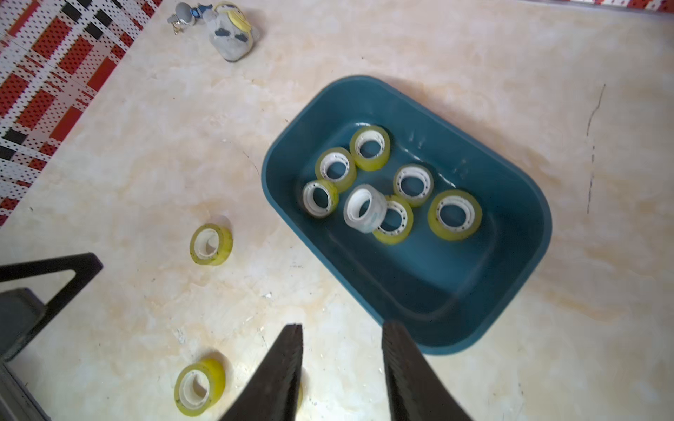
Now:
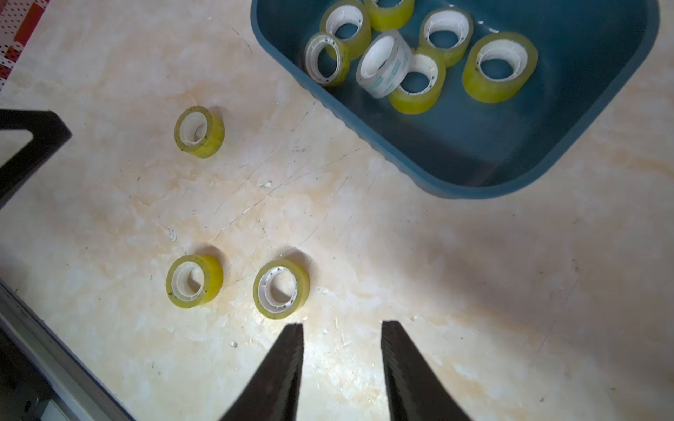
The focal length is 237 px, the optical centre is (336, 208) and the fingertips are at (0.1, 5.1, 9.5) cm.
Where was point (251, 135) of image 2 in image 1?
[255, 248]
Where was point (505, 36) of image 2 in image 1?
[457, 193]
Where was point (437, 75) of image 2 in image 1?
[407, 217]
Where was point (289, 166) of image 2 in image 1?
[287, 279]
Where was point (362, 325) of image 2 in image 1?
out of view
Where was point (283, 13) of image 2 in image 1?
[286, 163]
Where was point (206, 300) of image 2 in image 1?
[209, 406]
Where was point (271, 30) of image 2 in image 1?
[275, 177]
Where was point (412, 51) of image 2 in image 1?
[387, 199]
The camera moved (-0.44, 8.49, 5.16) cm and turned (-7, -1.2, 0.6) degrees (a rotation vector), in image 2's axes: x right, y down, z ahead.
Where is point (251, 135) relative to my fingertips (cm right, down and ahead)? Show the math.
In image 1: (255, 248)
Lens distortion: small, but non-square pixels can throw off triangulation
Estimated depth ≈ 25.4 cm
Right of the camera ≈ -9.2 cm
Down from the camera ≈ -7.3 cm
From the fingertips = (right, down, depth) - fingertips = (-9.2, -7.3, 25.4) - (0.1, 5.1, 9.5) = (-9.3, -12.4, 15.9) cm
Is that point where the fingertips would close? no
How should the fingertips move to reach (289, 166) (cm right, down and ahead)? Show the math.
In image 1: (287, 279)
Lens distortion: small, but non-square pixels can throw off triangulation
Estimated depth ≈ 23.9 cm
Right of the camera ≈ -4.8 cm
Down from the camera ≈ -4.0 cm
From the fingertips = (right, down, depth) - fingertips = (-4.8, -4.0, 23.9) - (0.1, 5.1, 9.5) = (-4.9, -9.1, 14.4) cm
Is that point where the fingertips would close? no
